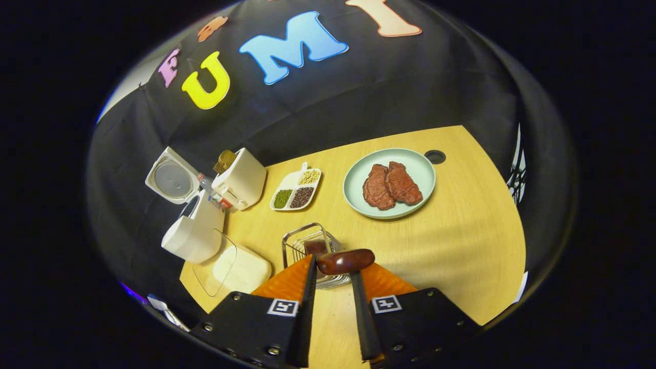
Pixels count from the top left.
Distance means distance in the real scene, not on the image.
the point at (x=269, y=226) distance from the point at (x=258, y=197): 16.2 cm
real distance the point at (x=241, y=104) to the point at (x=274, y=221): 55.3 cm
the point at (x=241, y=104) camera distance: 53.1 cm
distance to the point at (x=284, y=136) minus distance to the point at (x=269, y=226): 20.0 cm
the point at (x=311, y=287) ↔ the point at (x=277, y=85) distance: 63.9 cm
distant one of the point at (x=311, y=287), the point at (x=274, y=221): the point at (x=274, y=221)
the point at (x=277, y=85) depth from viewpoint: 46.0 cm
the point at (x=258, y=197) depth estimate: 54.4 cm
